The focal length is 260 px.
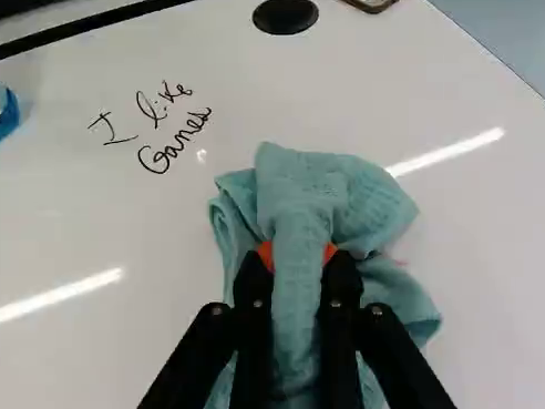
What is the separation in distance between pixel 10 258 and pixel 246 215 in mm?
207

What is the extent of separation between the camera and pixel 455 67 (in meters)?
0.279

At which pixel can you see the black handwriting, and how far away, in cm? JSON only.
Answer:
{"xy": [162, 156], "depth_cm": 26.8}

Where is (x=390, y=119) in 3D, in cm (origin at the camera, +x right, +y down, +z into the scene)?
(12.0, -8.7, 25.8)

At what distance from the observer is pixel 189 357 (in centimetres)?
10.7

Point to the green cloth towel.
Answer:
[307, 190]

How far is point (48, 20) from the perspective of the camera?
395 mm

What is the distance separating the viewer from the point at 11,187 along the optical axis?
26.8 cm

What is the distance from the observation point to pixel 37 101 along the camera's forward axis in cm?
32.2

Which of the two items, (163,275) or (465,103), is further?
(465,103)

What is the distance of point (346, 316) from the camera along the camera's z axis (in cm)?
12.0

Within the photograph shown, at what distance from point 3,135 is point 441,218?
0.446 metres

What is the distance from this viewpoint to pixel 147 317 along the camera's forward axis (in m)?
0.202

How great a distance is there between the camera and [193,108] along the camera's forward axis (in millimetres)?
293

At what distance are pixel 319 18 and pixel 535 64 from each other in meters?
1.728

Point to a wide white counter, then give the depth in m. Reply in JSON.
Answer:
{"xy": [528, 277], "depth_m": 0.180}

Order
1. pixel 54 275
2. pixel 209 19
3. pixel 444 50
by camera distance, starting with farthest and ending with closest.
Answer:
pixel 209 19 > pixel 444 50 > pixel 54 275

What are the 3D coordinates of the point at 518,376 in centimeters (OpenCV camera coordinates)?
(15.9, 11.1, 15.7)

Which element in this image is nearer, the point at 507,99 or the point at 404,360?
the point at 404,360

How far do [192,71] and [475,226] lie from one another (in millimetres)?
336
